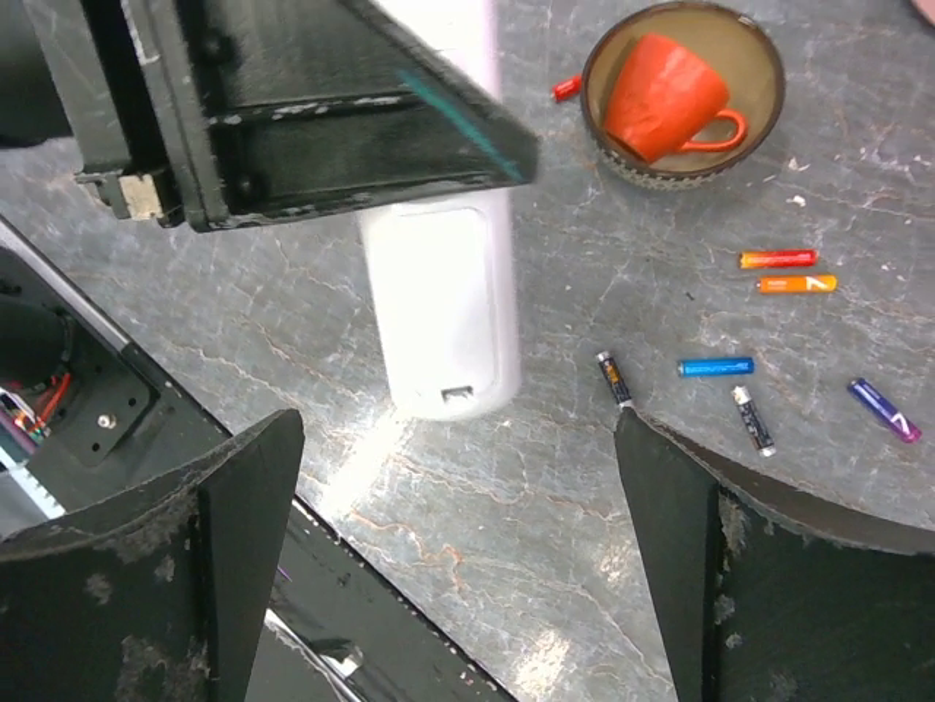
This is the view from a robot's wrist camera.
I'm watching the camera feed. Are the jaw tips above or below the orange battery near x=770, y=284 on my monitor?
Below.
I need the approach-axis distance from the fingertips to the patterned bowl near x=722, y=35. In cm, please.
~27.2 cm.
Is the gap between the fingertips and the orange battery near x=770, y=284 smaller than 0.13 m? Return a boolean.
False
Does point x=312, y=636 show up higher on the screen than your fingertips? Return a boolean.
False.
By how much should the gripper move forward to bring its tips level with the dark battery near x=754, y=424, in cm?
~9.6 cm.
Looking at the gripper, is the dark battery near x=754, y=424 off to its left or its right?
Right.
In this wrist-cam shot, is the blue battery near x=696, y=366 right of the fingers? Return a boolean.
True
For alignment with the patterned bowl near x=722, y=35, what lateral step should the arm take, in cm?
Right by 15.7 cm.
